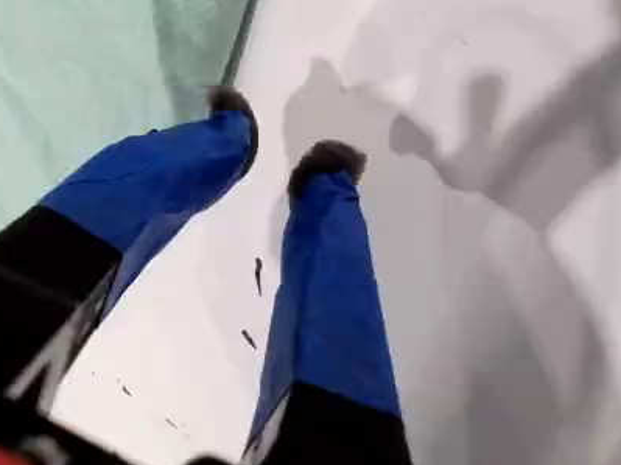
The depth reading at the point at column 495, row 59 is 16.0 cm.
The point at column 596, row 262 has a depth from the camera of 16.3 cm.
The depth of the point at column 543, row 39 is 15.3 cm.
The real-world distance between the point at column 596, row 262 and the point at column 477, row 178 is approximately 3.1 cm.
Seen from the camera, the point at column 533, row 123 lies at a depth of 16.1 cm.
